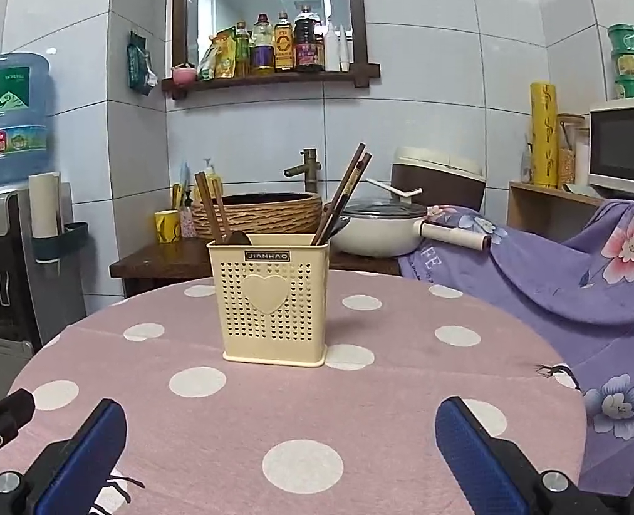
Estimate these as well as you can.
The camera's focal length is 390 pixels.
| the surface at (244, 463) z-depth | 29.9 cm |
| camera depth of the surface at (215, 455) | 30.8 cm |
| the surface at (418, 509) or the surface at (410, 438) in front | the surface at (418, 509) |
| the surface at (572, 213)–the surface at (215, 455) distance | 131.9 cm |
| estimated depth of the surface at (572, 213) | 112.0 cm |
